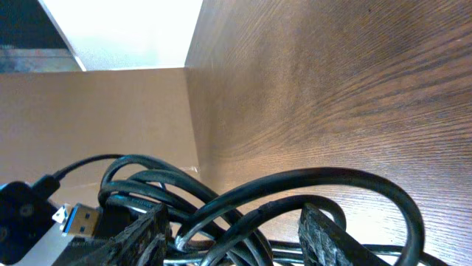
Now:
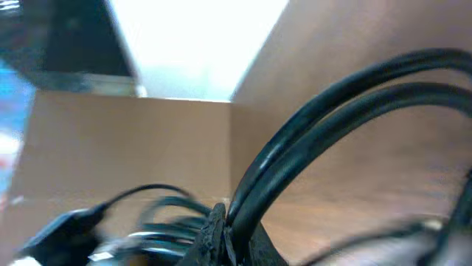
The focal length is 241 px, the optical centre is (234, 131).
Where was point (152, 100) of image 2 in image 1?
[95, 73]
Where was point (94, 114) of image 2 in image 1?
[25, 95]
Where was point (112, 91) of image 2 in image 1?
[44, 67]
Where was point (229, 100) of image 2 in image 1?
[184, 65]
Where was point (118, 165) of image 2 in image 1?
[67, 150]
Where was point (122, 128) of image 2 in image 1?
[65, 108]
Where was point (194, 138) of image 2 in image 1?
[150, 110]
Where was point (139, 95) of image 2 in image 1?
[79, 69]
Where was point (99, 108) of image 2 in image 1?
[31, 88]
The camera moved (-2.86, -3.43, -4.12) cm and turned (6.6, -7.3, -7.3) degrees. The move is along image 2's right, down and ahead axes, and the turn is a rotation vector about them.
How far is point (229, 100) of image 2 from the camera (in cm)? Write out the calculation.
In image 1: (184, 65)
Lens distortion: small
Corrected for the turn = (184, 65) rotated by (-6.6, 7.3, 7.3) degrees = (223, 91)
Parallax in y = 91 - 100 = -9 px, too small to triangulate
Estimated depth: about 103.5 cm
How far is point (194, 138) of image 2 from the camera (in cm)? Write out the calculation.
In image 1: (150, 110)
Lens distortion: small
Corrected for the turn = (150, 110) rotated by (-6.6, 7.3, 7.3) degrees = (185, 130)
Parallax in x = 185 - 194 = -9 px, too small to triangulate
Estimated depth: about 98.0 cm
